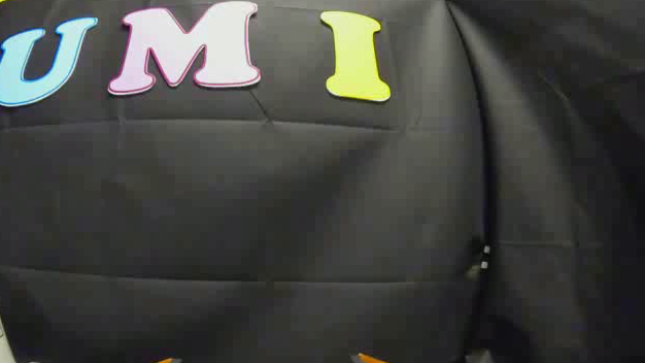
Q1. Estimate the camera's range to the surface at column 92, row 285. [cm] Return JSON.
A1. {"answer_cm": 56.4}

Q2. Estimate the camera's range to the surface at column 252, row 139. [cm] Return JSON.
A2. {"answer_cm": 72.2}

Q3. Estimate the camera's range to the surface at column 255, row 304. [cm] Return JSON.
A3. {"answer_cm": 65.0}

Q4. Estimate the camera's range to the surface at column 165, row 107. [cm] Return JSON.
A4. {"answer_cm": 69.0}

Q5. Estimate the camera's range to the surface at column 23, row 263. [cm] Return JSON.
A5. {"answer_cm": 52.1}

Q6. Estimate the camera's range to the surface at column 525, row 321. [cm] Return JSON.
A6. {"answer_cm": 64.0}

